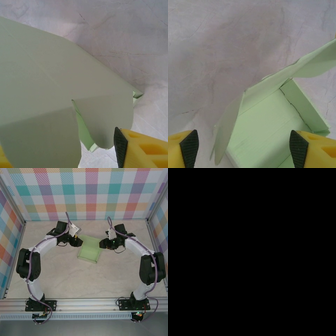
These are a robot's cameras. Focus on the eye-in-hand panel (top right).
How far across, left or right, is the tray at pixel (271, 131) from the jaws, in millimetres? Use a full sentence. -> The TCP must translate sideways to align with the tray at pixel (271, 131), by 47 mm to the right.
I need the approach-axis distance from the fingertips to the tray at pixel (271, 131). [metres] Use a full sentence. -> To be level with the tray at pixel (271, 131), the gripper must still advance 0.113 m.
